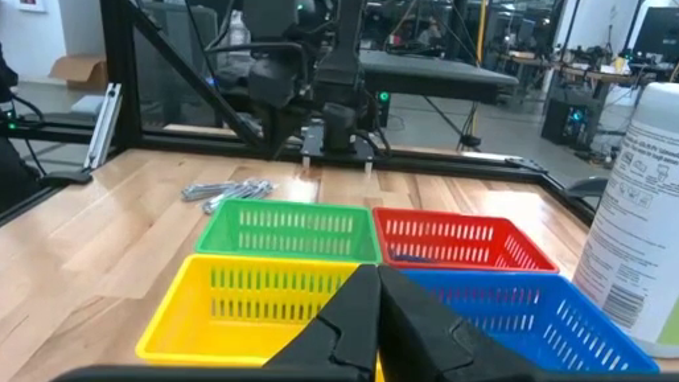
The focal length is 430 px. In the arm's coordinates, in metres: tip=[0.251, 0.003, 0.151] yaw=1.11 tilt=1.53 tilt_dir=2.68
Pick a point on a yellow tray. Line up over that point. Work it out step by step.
Yellow tray: pixel (242, 303)
Going straight down, the gripper lands: below the image
Offset right in the image ≈ -0.076 m
Offset up in the image ≈ 0.192 m
Image right, in the arm's axes = (cos(yaw), sin(yaw)) = (cos(1.11), sin(1.11)) = (0.445, 0.896)
Image up, in the arm's axes = (-sin(yaw), cos(yaw)) = (-0.896, 0.445)
Move = offset right × image right + offset up × image up = -0.076 × (0.445, 0.896) + 0.192 × (-0.896, 0.445) = (-0.206, 0.017) m
Goal = tip + move = (0.251, 0.003) + (-0.206, 0.017) = (0.045, 0.020) m
Length of the move = √((-0.206)² + 0.017²) = 0.207 m
Lined up already (within 0.02 m)? 0.207 ≥ 0.02, so no
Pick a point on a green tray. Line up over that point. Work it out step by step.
Green tray: pixel (271, 229)
Going straight down, the gripper lands: below the image
Offset right in the image ≈ -0.071 m
Offset up in the image ≈ 0.307 m
Image right, in the arm's axes = (cos(yaw), sin(yaw)) = (cos(1.11), sin(1.11)) = (0.445, 0.896)
Image up, in the arm's axes = (-sin(yaw), cos(yaw)) = (-0.896, 0.445)
Move = offset right × image right + offset up × image up = -0.071 × (0.445, 0.896) + 0.307 × (-0.896, 0.445) = (-0.307, 0.073) m
Goal = tip + move = (0.251, 0.003) + (-0.307, 0.073) = (-0.056, 0.076) m
Length of the move = √((-0.307)² + 0.073²) = 0.316 m
Lined up already (within 0.02 m)? 0.316 ≥ 0.02, so no
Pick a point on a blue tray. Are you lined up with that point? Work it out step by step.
Blue tray: pixel (529, 309)
Going straight down, the gripper lands: below the image
Offset right in the image ≈ 0.160 m
Offset up in the image ≈ 0.203 m
Image right, in the arm's axes = (cos(yaw), sin(yaw)) = (cos(1.11), sin(1.11)) = (0.445, 0.896)
Image up, in the arm's axes = (-sin(yaw), cos(yaw)) = (-0.896, 0.445)
Move = offset right × image right + offset up × image up = 0.160 × (0.445, 0.896) + 0.203 × (-0.896, 0.445) = (-0.111, 0.234) m
Goal = tip + move = (0.251, 0.003) + (-0.111, 0.234) = (0.140, 0.237) m
Length of the move = √((-0.111)² + 0.234²) = 0.259 m
Lined up (within 0.02 m)? 0.259 ≥ 0.02, so no
